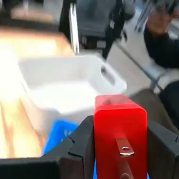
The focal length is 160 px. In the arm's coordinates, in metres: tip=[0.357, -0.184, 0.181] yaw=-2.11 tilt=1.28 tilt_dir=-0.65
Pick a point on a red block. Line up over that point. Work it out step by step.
Red block: at (120, 127)
Where the gripper would land: (116, 121)
Error right in the picture ~ -0.006 m (as if seen from straight overhead; perspective puts the point's pixel right of the landing spot)
Error up in the picture ~ -0.020 m
Picture right, in the arm's axes = (cos(yaw), sin(yaw)) = (cos(-2.11), sin(-2.11)) = (-0.513, -0.858)
Picture up, in the arm's axes = (-sin(yaw), cos(yaw)) = (0.858, -0.513)
Move = error right * picture right + error up * picture up = -0.006 * (-0.513, -0.858) + (-0.020) * (0.858, -0.513) = (-0.014, 0.015) m
Target = tip + move = (0.357, -0.184) + (-0.014, 0.015) = (0.343, -0.169) m
Distance to move = sqrt((-0.014)**2 + 0.015**2) = 0.021 m
Lined up before the move (within 0.02 m)? 0.021 >= 0.02, so no
